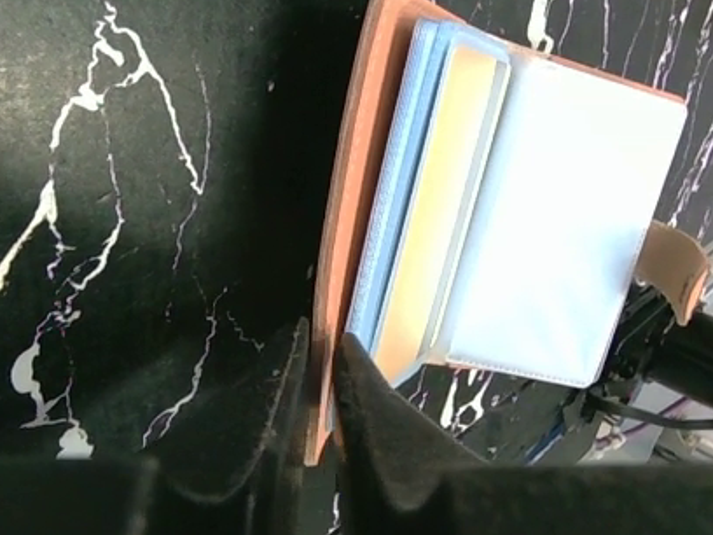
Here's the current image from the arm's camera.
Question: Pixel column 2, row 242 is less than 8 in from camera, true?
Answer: Yes

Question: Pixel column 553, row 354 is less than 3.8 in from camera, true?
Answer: No

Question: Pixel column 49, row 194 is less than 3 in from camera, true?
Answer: No

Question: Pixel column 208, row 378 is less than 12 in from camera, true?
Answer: Yes

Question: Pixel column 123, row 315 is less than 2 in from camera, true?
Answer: No

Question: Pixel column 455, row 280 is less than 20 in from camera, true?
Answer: Yes

